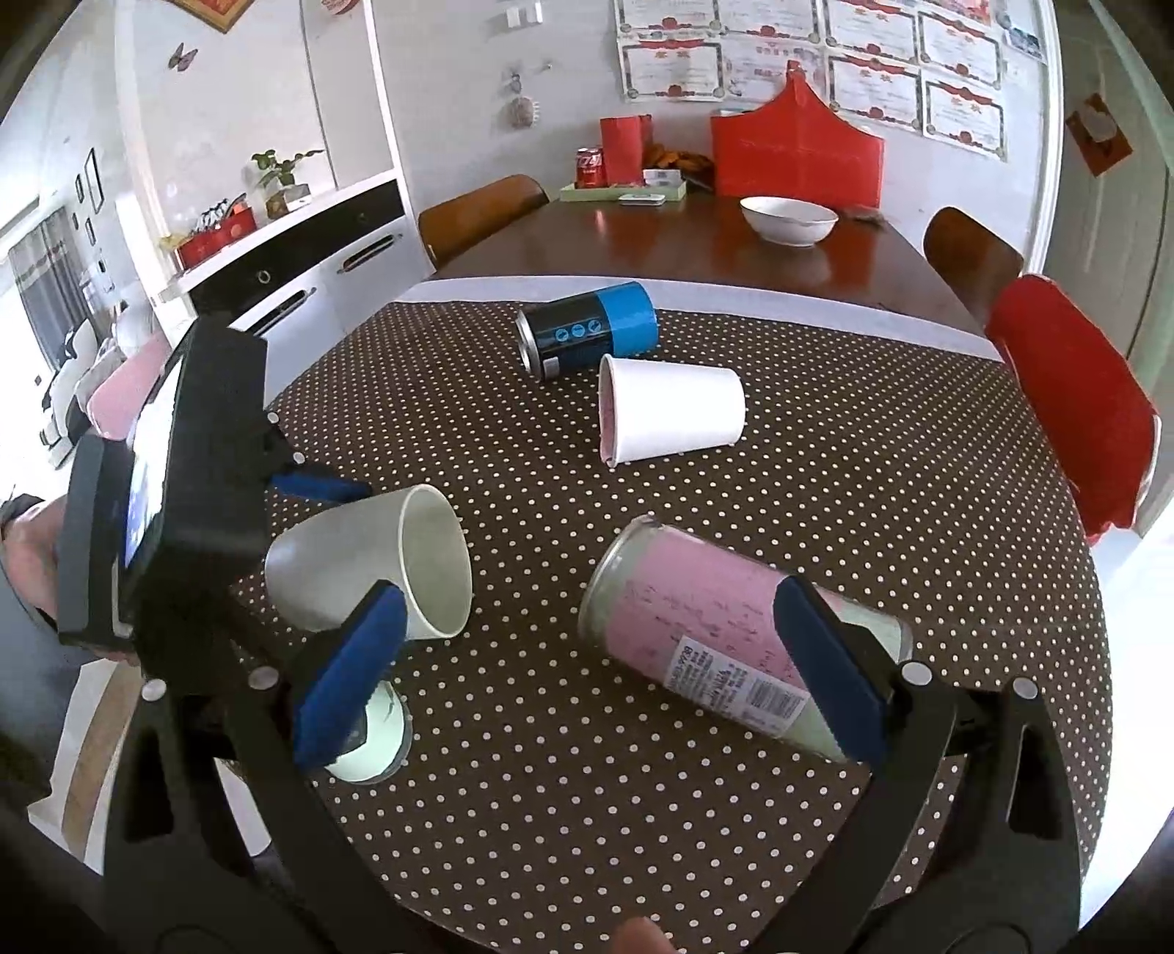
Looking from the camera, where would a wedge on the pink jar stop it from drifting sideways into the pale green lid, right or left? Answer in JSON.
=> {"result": "left"}
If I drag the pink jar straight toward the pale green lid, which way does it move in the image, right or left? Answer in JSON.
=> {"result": "left"}
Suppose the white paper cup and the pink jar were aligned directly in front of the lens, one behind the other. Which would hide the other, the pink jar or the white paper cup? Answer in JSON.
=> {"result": "the pink jar"}
